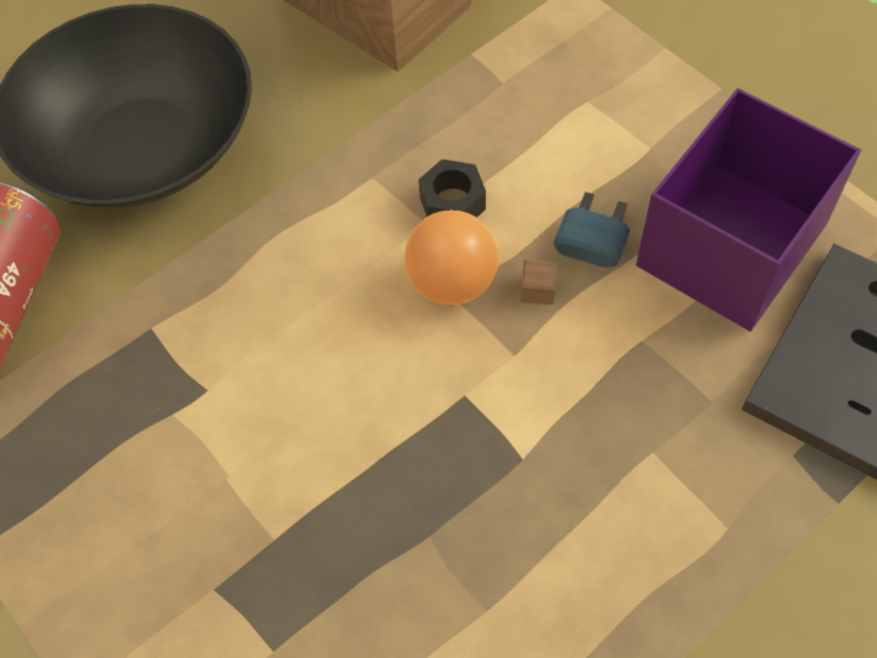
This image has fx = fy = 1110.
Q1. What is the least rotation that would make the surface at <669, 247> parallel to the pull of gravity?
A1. ~0 deg

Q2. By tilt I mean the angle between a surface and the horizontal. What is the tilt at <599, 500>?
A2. ~0 deg

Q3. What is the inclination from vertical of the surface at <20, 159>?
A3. ~31 deg

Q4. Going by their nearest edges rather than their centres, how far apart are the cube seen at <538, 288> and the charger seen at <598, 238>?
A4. ~1.6 centimeters

